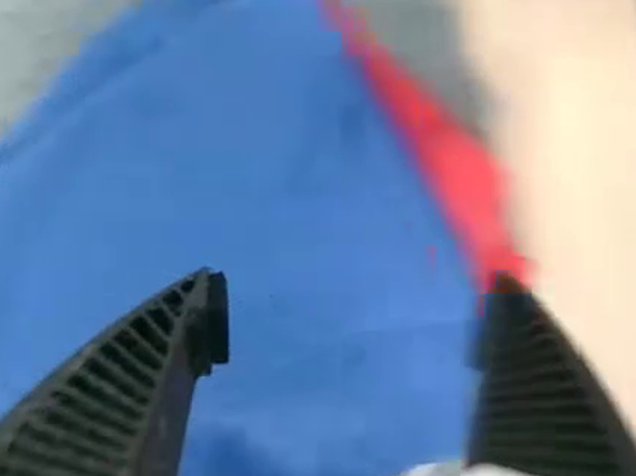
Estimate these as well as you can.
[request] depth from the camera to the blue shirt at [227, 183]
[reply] Approx. 9.0 in.
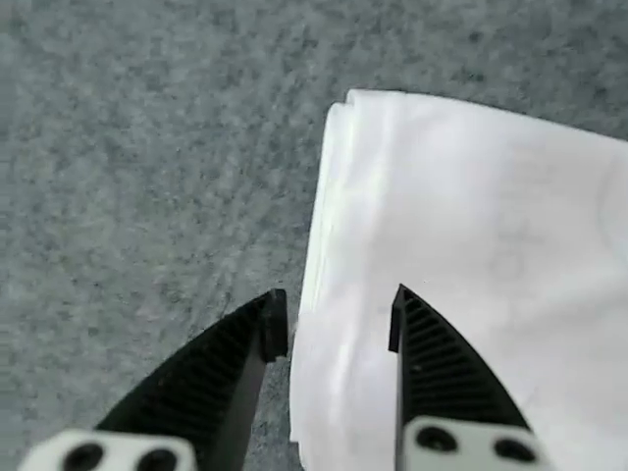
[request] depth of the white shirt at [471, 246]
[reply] Approx. 6.6 in.
